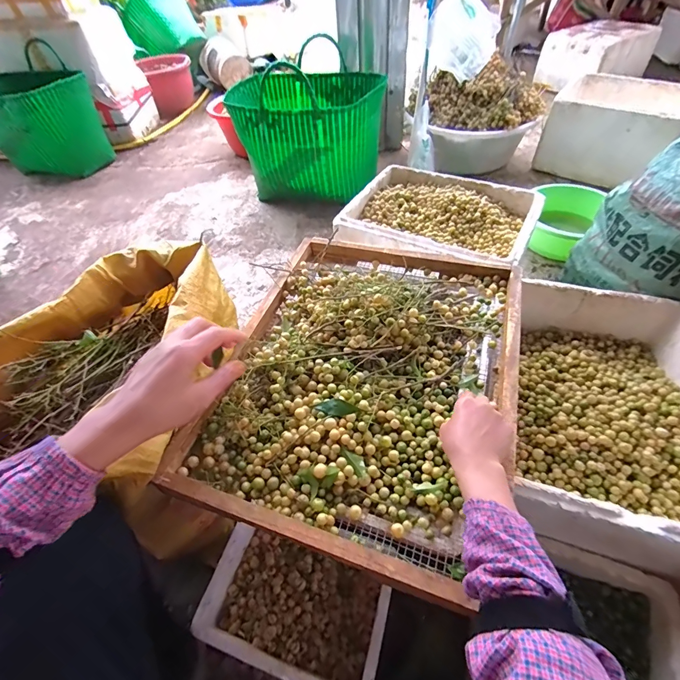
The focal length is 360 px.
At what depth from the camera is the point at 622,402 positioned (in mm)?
669

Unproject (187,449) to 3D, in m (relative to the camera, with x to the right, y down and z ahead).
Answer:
(-0.227, 0.162, 0.535)

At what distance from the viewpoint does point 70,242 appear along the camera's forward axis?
5.552 ft

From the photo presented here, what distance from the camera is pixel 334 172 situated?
1.487 m

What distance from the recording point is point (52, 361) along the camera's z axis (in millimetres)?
482

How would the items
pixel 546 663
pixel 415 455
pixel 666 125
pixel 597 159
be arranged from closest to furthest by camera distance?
1. pixel 546 663
2. pixel 415 455
3. pixel 666 125
4. pixel 597 159

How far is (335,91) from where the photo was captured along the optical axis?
1.648m

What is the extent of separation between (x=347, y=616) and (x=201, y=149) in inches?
102.66

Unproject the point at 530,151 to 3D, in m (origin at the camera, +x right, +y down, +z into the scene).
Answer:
(0.994, -0.983, 1.888)

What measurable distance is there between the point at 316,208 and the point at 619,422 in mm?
1359

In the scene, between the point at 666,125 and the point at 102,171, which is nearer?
the point at 666,125

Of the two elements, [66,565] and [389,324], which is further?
[66,565]

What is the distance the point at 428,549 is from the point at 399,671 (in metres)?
0.332

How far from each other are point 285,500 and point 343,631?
30.6cm

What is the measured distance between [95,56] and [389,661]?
296.5 centimetres

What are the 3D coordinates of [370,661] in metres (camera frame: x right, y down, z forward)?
(0.045, 0.482, 0.541)

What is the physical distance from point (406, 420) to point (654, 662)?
1.642 feet

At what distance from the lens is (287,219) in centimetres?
164.0

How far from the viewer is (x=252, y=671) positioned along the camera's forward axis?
2.126 ft

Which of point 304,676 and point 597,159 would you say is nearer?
point 304,676

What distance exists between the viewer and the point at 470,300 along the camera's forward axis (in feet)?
2.312

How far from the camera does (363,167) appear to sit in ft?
5.176

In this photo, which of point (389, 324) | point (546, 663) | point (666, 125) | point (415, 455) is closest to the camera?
point (546, 663)
